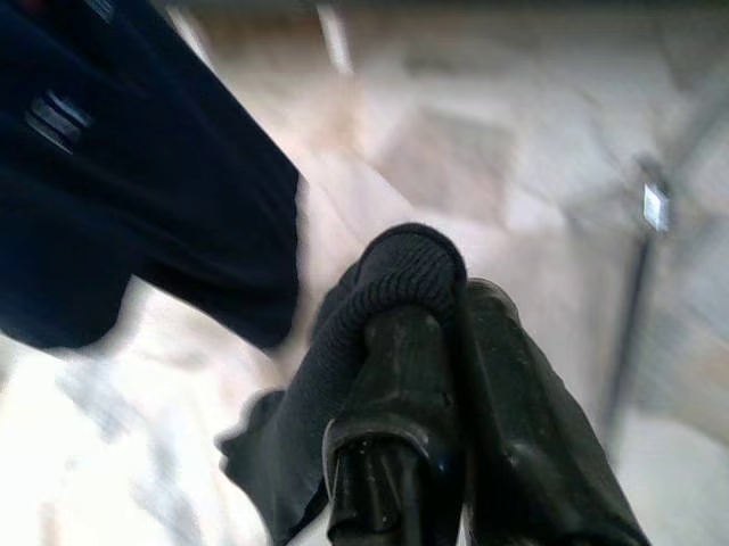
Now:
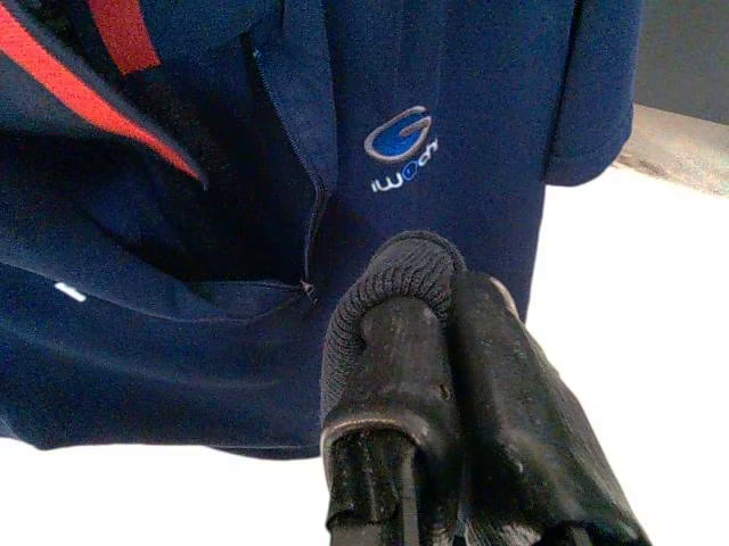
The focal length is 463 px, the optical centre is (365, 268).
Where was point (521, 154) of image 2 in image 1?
out of view
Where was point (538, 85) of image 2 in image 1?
out of view
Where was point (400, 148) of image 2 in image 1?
out of view
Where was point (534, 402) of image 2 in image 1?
on the gripper
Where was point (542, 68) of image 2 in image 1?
out of view
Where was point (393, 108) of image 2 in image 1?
out of view
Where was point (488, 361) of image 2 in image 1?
on the gripper
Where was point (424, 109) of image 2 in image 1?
out of view
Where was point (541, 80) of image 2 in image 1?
out of view
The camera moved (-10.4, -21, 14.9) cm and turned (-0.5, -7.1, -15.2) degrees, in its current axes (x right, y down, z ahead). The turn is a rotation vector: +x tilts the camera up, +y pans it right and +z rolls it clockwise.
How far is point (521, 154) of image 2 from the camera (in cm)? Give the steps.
Match in image 1: out of view, so can't triangulate
Depth by eye ~ 30.0 cm
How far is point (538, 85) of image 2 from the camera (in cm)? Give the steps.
Match in image 1: out of view, so can't triangulate
Depth by eye ~ 26.9 cm
